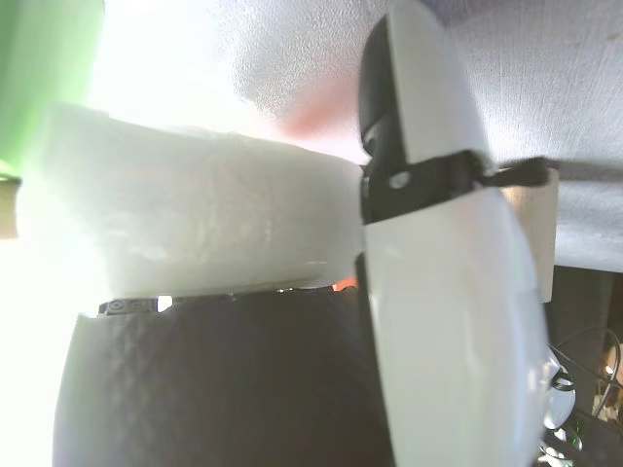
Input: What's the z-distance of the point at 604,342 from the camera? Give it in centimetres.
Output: 71.1 cm
